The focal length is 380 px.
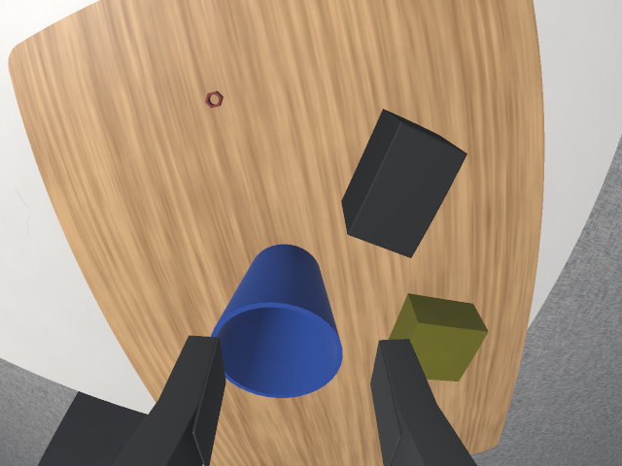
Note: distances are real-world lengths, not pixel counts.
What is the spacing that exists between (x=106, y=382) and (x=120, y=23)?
34.8 centimetres

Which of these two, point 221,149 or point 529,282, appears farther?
point 529,282

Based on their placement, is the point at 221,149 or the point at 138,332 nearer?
the point at 221,149

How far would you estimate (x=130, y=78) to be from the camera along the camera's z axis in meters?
0.219

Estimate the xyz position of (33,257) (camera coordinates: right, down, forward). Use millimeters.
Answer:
(-252, 23, 282)

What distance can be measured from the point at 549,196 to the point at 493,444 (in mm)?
330

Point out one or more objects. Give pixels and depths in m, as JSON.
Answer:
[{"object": "cup", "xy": [280, 335], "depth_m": 0.262}, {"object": "block", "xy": [440, 334], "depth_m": 0.261}, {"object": "box", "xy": [399, 183], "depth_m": 0.196}, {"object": "nut", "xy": [211, 104], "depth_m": 0.225}]

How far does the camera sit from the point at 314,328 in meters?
0.255

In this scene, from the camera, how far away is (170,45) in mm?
210

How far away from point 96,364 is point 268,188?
10.63 inches

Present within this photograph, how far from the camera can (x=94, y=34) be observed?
0.668 feet

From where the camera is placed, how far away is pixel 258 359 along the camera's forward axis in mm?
239

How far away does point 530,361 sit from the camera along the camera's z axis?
1582 mm

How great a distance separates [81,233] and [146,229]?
6.2 cm

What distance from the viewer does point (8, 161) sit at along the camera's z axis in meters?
0.242

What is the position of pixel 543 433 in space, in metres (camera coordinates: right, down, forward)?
(1.504, 1.279, 1.893)

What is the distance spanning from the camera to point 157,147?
240mm

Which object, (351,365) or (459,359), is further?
(351,365)
